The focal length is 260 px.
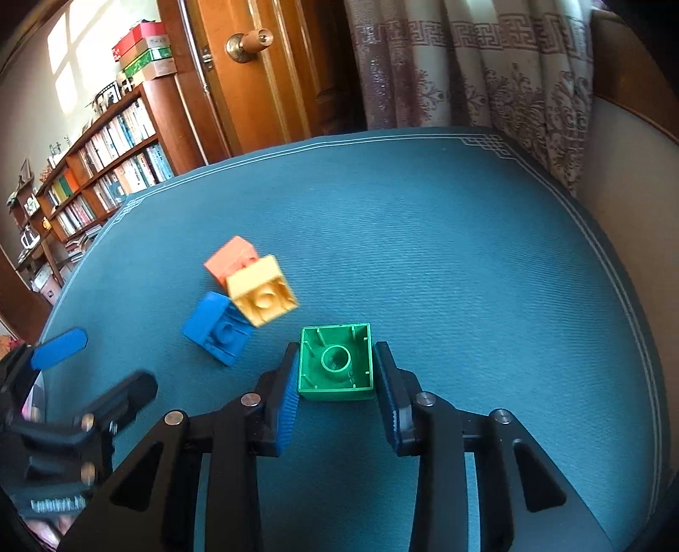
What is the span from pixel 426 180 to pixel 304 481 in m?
0.257

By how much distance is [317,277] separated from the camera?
172 mm

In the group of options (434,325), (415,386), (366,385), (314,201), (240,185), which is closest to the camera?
(415,386)

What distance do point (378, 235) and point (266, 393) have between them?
14.0cm

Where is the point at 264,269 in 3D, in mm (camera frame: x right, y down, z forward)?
(-39, -8, 140)

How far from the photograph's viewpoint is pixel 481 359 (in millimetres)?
114

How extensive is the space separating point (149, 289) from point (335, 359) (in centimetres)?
20.4

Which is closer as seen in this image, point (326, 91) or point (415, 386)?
point (415, 386)

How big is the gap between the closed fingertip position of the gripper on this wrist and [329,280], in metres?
0.055

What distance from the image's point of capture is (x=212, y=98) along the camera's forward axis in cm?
86.2

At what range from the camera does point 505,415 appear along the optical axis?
0.200 feet

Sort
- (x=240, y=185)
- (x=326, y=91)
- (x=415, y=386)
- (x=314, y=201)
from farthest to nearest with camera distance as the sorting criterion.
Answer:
(x=326, y=91)
(x=240, y=185)
(x=314, y=201)
(x=415, y=386)

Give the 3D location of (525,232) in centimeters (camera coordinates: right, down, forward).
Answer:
(15.0, -4.0, 16.3)

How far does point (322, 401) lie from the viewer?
0.109 m

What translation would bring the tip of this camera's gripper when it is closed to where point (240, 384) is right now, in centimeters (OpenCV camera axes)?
(-5.4, 2.0, 0.2)

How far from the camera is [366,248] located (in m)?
0.181

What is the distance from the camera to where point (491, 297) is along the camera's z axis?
0.444 ft

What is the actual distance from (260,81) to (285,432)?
1.926 ft

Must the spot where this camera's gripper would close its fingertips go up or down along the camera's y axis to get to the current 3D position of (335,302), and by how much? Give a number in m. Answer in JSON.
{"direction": "up", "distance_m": 0.025}

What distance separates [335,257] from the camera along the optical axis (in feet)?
0.593

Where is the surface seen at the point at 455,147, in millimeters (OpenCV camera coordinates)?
(155, -174, 276)

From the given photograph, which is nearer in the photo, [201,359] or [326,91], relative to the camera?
[201,359]

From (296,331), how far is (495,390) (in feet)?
0.372

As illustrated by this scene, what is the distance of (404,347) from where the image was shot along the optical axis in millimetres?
128

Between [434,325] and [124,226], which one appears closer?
[434,325]

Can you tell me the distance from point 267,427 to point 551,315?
161 mm

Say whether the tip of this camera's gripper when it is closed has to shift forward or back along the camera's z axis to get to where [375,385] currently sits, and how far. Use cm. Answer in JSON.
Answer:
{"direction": "back", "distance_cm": 3.0}
